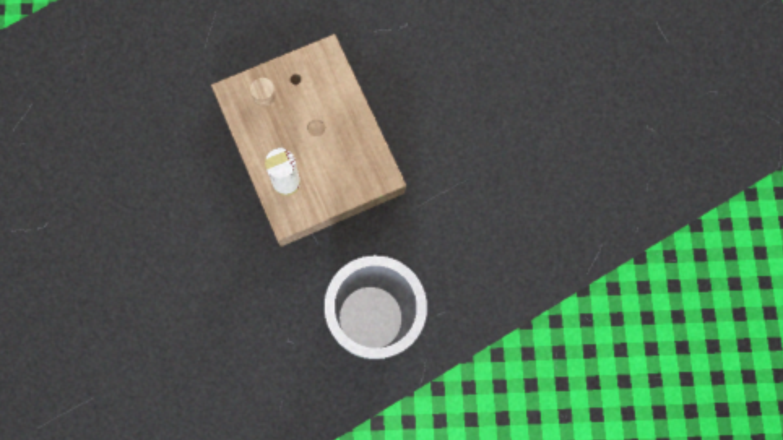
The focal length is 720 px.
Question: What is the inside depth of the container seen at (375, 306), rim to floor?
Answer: 2.9in

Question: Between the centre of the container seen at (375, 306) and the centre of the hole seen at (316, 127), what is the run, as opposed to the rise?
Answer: 4.5in

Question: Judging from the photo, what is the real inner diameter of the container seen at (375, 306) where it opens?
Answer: 1.5in

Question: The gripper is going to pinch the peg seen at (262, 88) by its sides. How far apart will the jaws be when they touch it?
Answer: 0.5in

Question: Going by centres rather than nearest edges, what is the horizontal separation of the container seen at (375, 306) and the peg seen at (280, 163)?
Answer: 3.5in

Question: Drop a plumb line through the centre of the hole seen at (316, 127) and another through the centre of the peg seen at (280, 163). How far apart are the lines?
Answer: 1.5in

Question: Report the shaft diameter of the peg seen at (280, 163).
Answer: 0.6in

